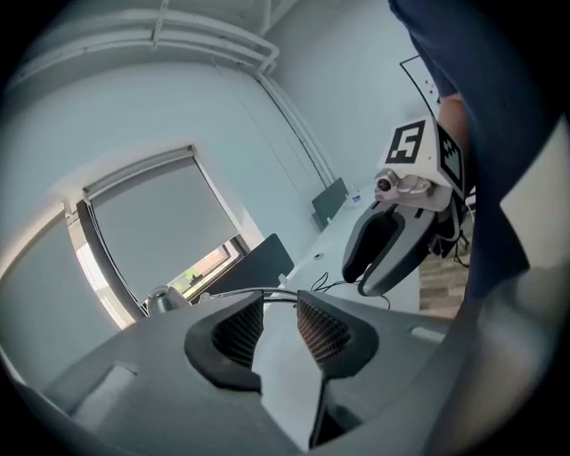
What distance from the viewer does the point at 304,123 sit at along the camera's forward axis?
1.352 m

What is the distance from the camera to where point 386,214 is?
0.441 feet

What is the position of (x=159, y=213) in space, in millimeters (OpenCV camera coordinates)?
(-700, -74, 600)

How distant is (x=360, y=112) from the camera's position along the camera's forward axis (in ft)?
3.550

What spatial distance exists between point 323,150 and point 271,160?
0.829 meters

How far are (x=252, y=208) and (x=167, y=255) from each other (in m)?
0.547

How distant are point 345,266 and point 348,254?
1.7 cm

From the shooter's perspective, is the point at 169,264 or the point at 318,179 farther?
the point at 318,179

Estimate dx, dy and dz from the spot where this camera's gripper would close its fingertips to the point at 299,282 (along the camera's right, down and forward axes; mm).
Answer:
(73, 232, 537)

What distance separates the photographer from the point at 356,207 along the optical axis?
1066 millimetres

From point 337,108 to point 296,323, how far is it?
1930 mm

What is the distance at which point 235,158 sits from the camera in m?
0.771

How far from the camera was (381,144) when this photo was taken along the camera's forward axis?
1147 mm

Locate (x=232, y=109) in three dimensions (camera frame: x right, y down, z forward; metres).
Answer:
(-0.411, -0.928, 0.832)

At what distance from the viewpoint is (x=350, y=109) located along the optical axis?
1113 mm

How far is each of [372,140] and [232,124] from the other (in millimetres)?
1412

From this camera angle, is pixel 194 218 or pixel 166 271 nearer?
pixel 166 271

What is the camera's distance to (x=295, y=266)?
815 mm

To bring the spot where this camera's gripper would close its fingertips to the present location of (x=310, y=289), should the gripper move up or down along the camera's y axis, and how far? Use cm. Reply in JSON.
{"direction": "down", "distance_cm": 22.8}

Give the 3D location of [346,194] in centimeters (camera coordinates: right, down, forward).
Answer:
(72.6, -37.2, 146.4)

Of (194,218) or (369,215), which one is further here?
(194,218)

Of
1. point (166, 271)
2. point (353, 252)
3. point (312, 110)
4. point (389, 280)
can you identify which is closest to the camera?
point (389, 280)

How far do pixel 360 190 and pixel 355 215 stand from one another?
673 millimetres

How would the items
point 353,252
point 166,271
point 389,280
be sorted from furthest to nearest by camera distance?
1. point 166,271
2. point 353,252
3. point 389,280

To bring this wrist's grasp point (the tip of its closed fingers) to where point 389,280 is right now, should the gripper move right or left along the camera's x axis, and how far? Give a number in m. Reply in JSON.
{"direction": "right", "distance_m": 0.079}

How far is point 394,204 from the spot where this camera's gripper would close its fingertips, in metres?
0.147

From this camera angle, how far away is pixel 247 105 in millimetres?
952
